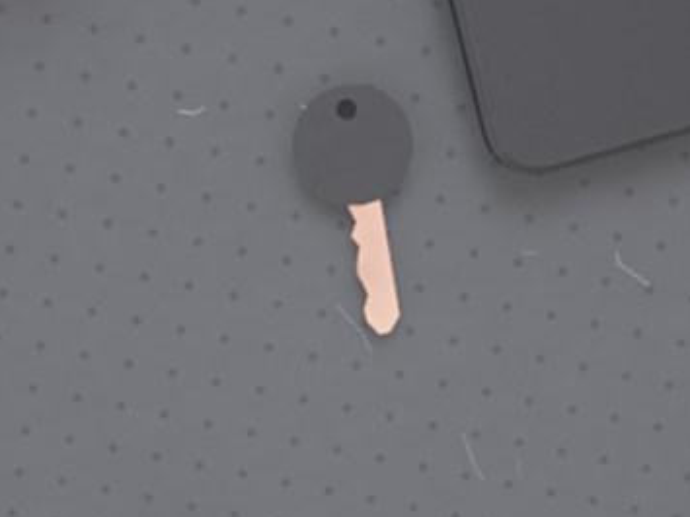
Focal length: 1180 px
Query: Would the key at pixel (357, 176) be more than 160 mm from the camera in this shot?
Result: Yep
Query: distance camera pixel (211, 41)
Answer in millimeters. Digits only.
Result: 228
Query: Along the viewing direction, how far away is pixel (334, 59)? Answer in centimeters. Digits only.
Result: 22.9
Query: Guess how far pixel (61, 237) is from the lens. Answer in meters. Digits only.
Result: 0.232
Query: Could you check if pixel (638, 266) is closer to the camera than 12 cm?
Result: Nope
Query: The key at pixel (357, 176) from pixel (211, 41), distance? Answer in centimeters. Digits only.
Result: 3.8
